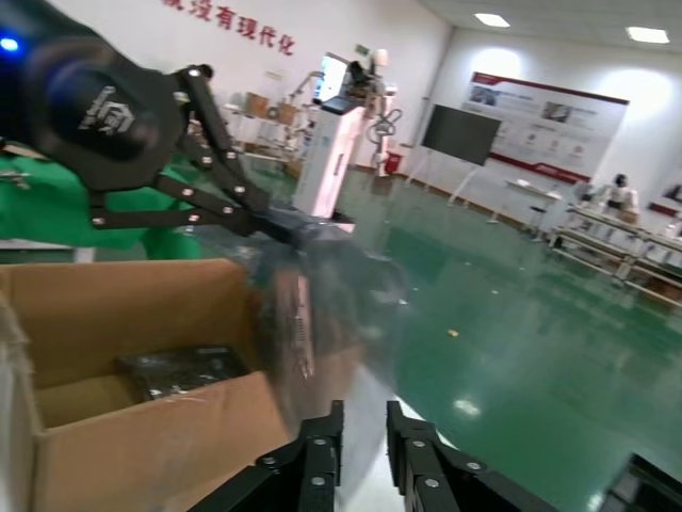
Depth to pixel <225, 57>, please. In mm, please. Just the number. 5512
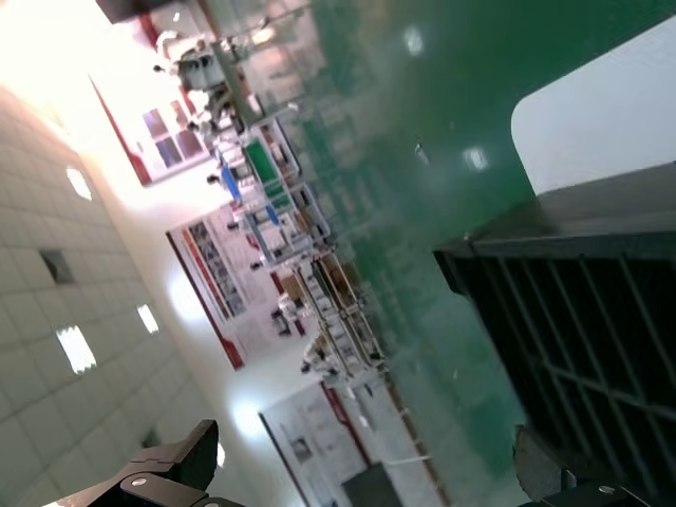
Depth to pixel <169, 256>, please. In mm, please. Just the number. 7104
